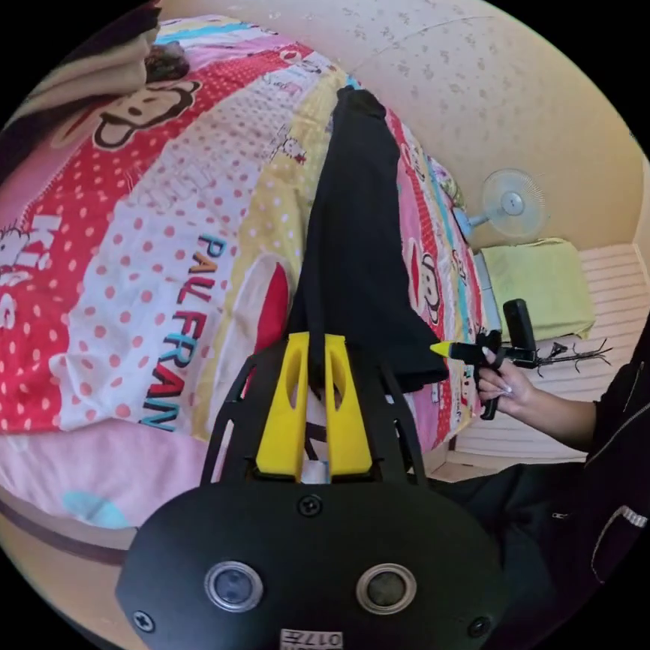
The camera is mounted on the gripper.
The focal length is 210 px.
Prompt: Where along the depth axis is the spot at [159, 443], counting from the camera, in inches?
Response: 4.3

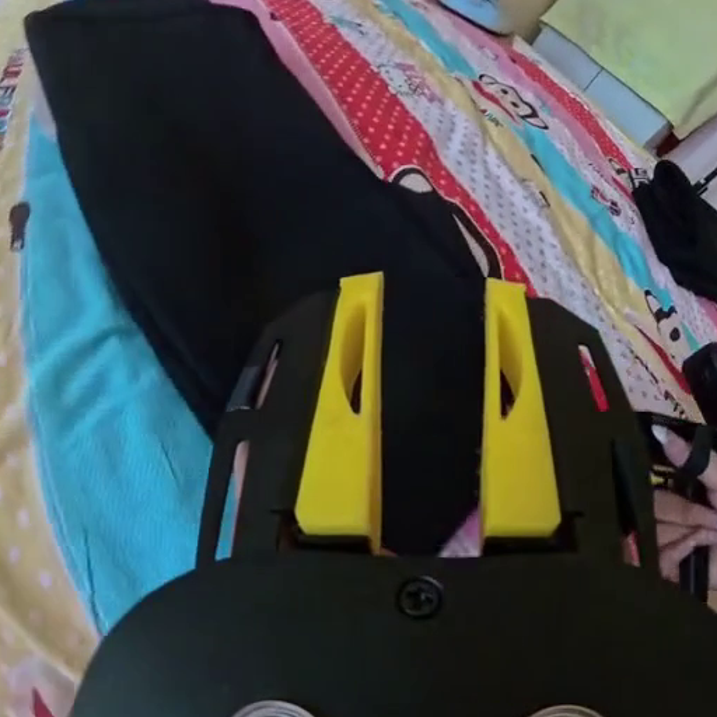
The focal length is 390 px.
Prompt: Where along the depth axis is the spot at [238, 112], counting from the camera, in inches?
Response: 11.4

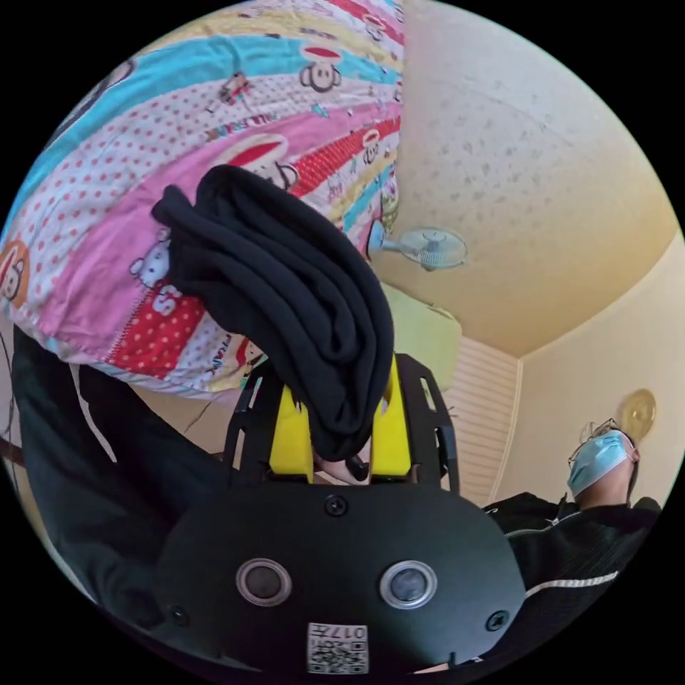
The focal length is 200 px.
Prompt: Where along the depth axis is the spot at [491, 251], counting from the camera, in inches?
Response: 51.9

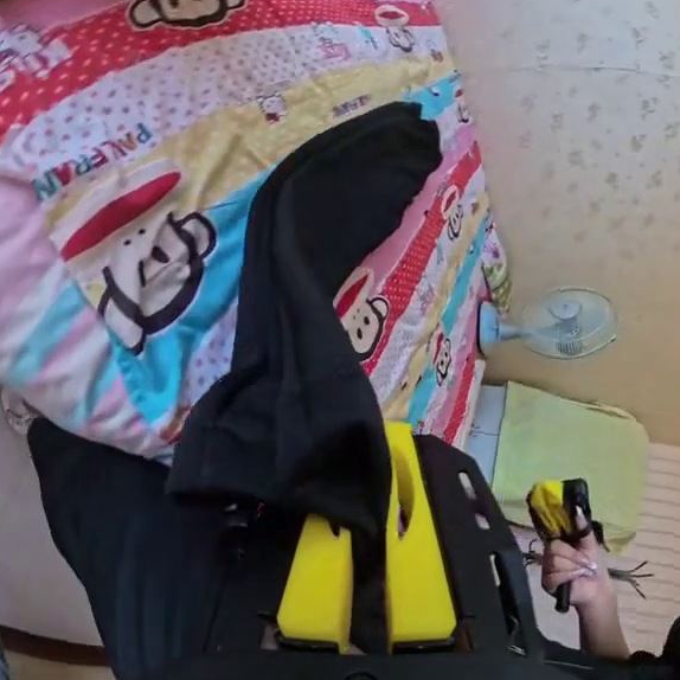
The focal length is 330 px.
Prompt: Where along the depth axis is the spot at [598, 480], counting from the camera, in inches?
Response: 67.4

